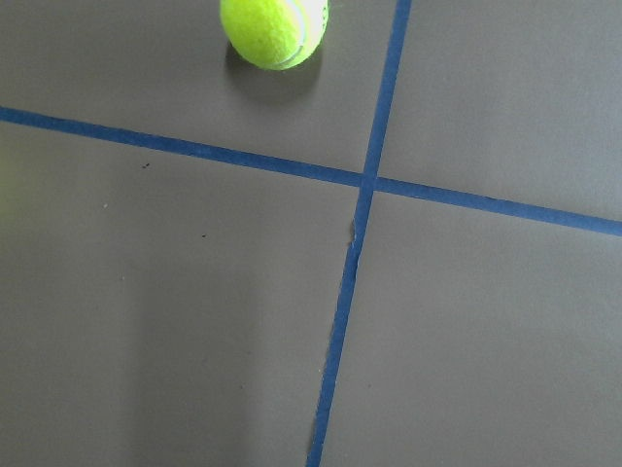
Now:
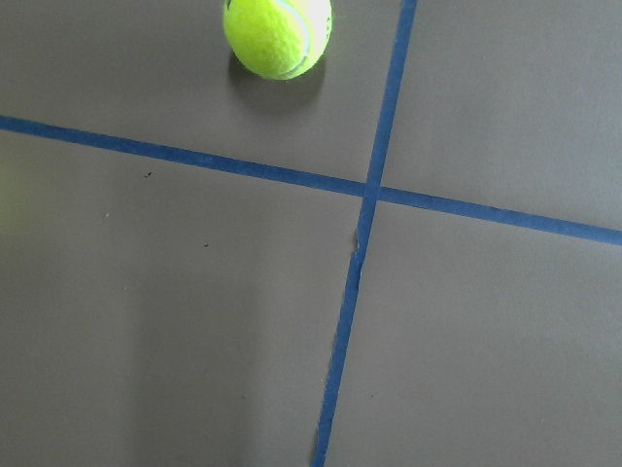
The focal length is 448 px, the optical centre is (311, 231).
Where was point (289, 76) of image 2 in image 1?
[285, 66]
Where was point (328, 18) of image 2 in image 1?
[324, 8]
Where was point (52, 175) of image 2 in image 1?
[51, 166]
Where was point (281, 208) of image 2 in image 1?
[278, 199]
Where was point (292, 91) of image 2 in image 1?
[289, 82]
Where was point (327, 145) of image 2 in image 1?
[324, 136]
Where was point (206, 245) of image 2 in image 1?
[204, 236]
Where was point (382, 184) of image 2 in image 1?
[379, 174]
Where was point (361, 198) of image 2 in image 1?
[357, 189]
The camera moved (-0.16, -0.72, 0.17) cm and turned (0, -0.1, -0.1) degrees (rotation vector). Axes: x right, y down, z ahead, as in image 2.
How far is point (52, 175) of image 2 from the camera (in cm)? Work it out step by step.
Same point in image 1: (51, 166)
Lens distortion: small
With the camera's turn undone = (51, 166) rotated by (0, 0.1, 0.1) degrees = (52, 166)
Shift in y = 166 − 175 = -9 px, too small to triangulate
Estimated depth ≈ 32.5 cm
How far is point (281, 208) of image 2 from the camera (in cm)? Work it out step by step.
Same point in image 1: (278, 199)
Lens distortion: small
With the camera's turn undone = (278, 199) rotated by (0, 0.1, 0.1) degrees = (279, 199)
Shift in y = 199 − 208 = -9 px, too small to triangulate
Estimated depth ≈ 32.5 cm
